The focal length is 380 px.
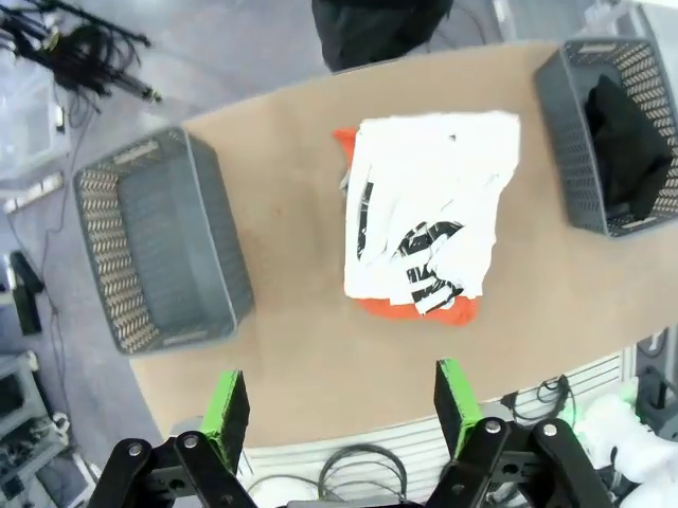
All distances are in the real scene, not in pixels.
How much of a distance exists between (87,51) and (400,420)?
204.8cm

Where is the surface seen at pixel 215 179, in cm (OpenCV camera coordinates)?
(-18.9, -11.7, 56.1)

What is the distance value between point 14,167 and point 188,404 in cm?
171.6

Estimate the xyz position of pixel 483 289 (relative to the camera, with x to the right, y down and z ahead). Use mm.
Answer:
(237, 56, 594)

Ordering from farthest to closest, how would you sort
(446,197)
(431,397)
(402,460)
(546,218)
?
(402,460), (431,397), (546,218), (446,197)

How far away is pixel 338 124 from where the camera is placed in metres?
0.574

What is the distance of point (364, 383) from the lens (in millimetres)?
627

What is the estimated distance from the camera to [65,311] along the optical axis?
1601 mm

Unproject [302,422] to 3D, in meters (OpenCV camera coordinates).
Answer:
(-0.065, 0.303, 0.645)

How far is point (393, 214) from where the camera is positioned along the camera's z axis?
46.6 cm

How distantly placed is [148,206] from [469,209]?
20.38 inches

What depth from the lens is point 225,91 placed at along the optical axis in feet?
4.669

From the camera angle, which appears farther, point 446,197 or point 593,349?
point 593,349

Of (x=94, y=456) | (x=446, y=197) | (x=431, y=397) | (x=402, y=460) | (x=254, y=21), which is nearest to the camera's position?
(x=446, y=197)

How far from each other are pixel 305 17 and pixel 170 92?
657 millimetres

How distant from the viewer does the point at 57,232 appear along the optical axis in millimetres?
1553

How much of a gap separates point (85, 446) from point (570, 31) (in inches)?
131.15

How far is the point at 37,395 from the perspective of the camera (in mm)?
1573

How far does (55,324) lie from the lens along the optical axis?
1.617 metres

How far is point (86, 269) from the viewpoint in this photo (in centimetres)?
156.2

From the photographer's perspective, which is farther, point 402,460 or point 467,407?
point 402,460

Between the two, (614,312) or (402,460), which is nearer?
(614,312)

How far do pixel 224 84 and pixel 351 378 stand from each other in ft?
4.282
